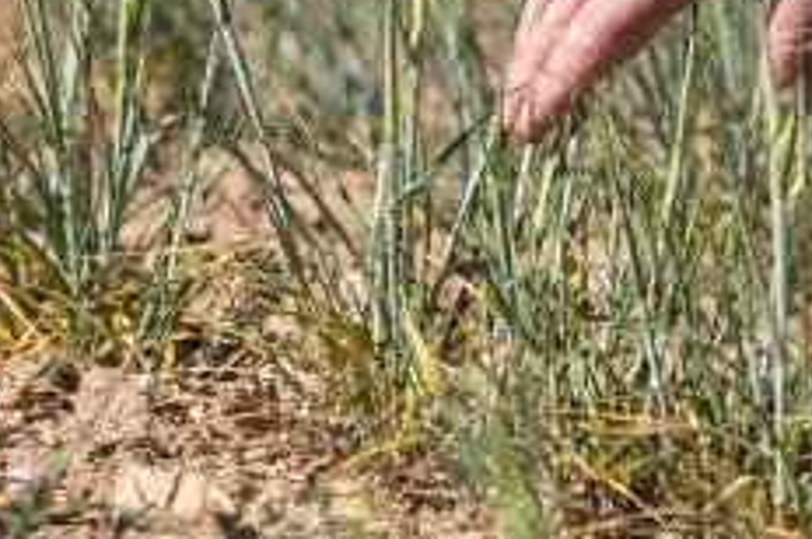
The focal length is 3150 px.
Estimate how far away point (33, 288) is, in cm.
112.3
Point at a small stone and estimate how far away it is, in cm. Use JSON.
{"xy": [162, 491], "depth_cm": 99.7}
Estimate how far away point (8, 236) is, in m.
1.129
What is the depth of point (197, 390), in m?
1.097
